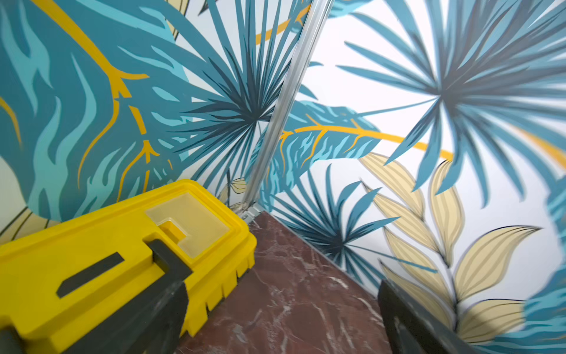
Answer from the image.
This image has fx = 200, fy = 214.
What's the length of the vector from the yellow toolbox located at (x=122, y=245) to the spot at pixel (x=325, y=271) (cm)? Answer: approx. 45.7 centimeters
How far back from the lens is the spot at pixel (x=227, y=126) (cm)? Answer: approx. 38.9 centimeters
Does the yellow toolbox located at (x=122, y=245) sit beyond the 50 centimeters mark from the camera? Yes or no? Answer: no
I need to know which is nearer the camera, the spot at pixel (x=339, y=309) or the spot at pixel (x=325, y=271). Answer: the spot at pixel (x=339, y=309)
In the actual world, the spot at pixel (x=339, y=309) is how far from the spot at pixel (x=102, y=188) (cm)? Answer: approx. 49.5 centimeters
the spot at pixel (x=78, y=333) vs the spot at pixel (x=102, y=188), which is further away Answer: the spot at pixel (x=102, y=188)
